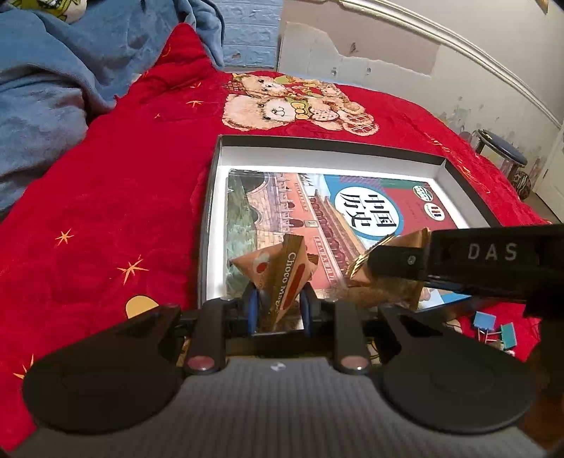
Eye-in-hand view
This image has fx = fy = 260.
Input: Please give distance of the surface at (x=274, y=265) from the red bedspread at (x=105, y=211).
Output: 18.7 cm
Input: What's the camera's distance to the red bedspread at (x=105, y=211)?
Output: 21.5 cm
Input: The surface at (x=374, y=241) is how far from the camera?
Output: 23.7 cm
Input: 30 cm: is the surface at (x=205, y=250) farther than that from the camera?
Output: no
